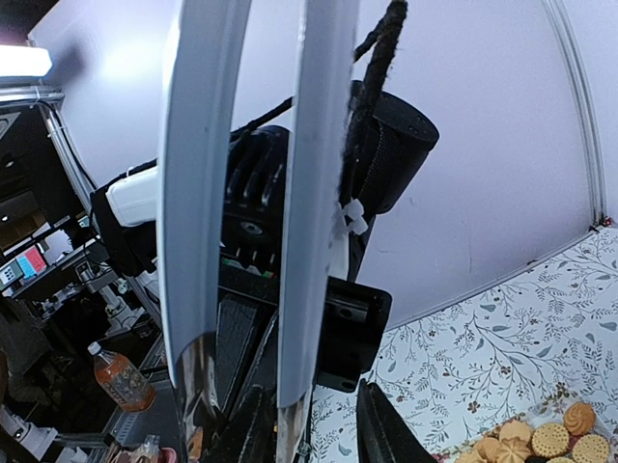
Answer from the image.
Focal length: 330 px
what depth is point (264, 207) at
About 8.3 cm

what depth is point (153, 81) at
About 51.4 cm

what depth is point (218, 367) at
About 12.5 cm

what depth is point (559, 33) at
About 43.6 cm

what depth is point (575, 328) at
About 37.6 cm

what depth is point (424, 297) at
About 65.6 cm

